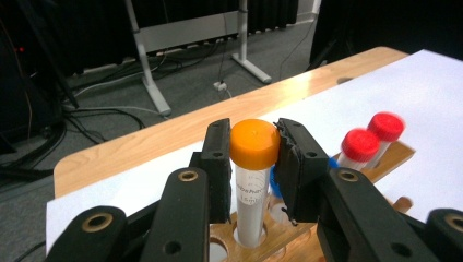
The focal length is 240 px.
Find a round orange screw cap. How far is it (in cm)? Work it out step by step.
Position in the image: (254, 135)
Edge pixels: (254, 119), (254, 169)
Size in the image = 169 − 119 = 50 px
True size ≈ 2.0 cm
Depth = focal length × true size / size in the image = 240 × 2.0 / 50 = 9.6 cm
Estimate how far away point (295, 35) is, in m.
2.384
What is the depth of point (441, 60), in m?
0.530
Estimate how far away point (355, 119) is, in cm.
37.7
